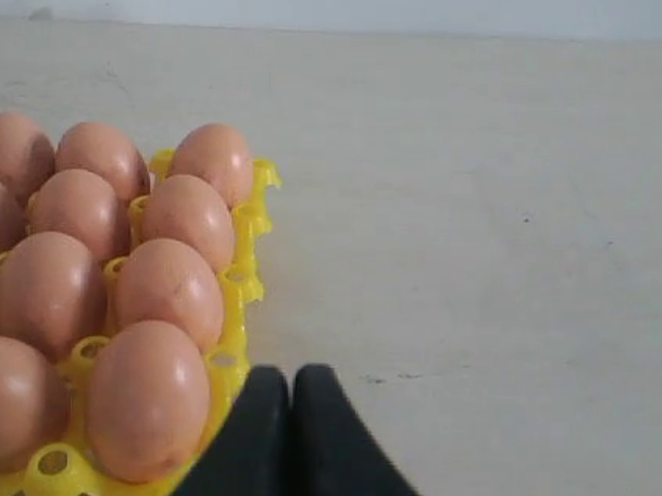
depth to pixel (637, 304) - 40.0 cm
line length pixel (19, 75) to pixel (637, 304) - 44.4 cm
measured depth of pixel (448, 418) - 33.4 cm
